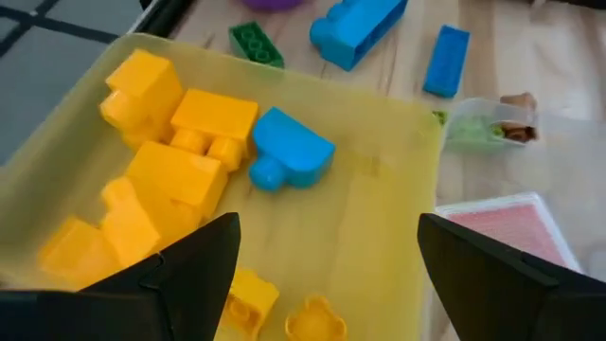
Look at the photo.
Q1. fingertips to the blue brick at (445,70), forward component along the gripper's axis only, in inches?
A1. 9.3 inches ahead.

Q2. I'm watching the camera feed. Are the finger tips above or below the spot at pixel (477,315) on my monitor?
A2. The finger tips appear above the spot at pixel (477,315) in the picture.

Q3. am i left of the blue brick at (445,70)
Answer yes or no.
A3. Yes.

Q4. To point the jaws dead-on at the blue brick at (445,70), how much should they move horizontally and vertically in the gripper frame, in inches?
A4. Move 5.3 inches right and 1.9 inches up.

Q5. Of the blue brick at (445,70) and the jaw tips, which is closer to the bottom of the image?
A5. The jaw tips are closer to the bottom edge than the blue brick at (445,70).

